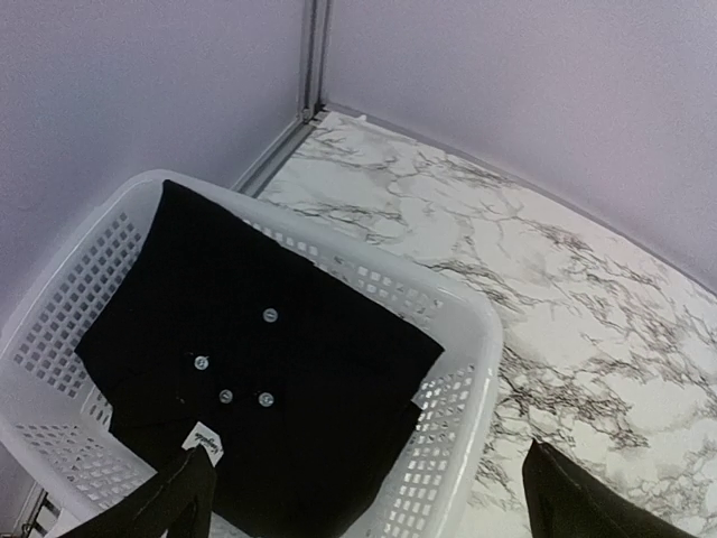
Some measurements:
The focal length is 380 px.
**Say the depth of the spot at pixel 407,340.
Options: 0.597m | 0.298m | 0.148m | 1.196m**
0.298m

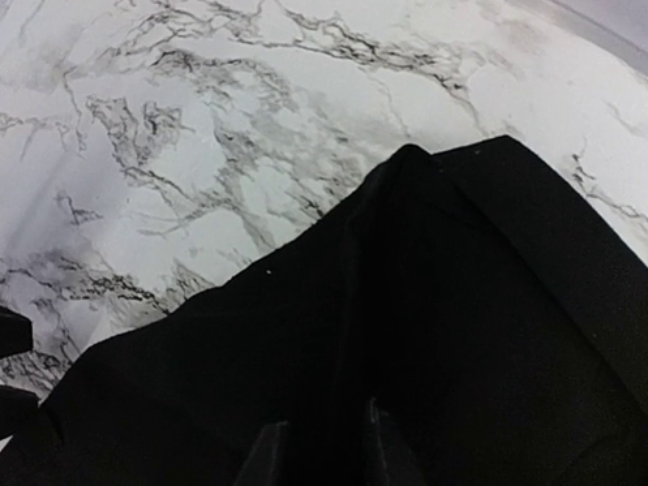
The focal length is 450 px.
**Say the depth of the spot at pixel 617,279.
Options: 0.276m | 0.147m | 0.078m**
0.147m

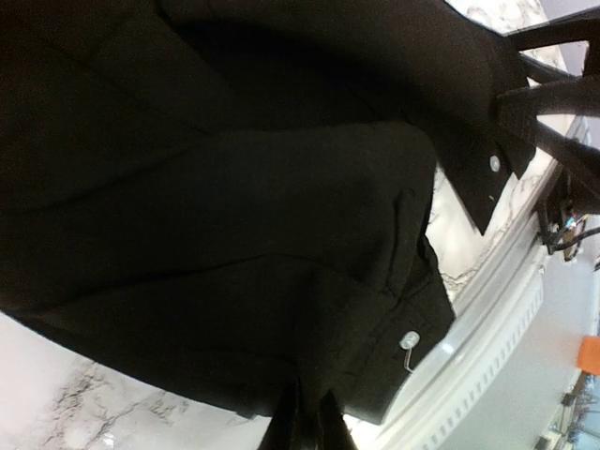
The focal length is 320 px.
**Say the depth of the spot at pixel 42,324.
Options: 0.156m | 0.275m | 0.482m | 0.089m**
0.089m

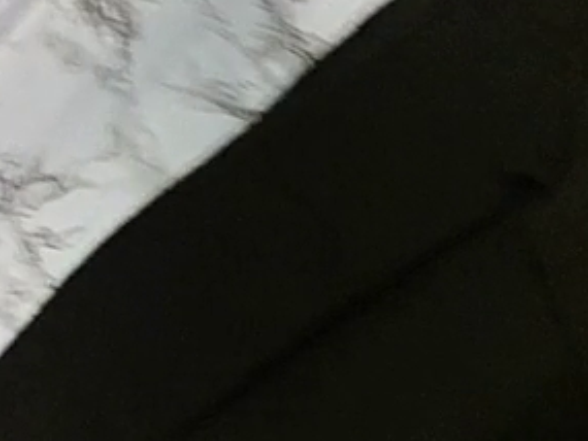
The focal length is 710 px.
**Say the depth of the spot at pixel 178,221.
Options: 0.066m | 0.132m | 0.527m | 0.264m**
0.264m

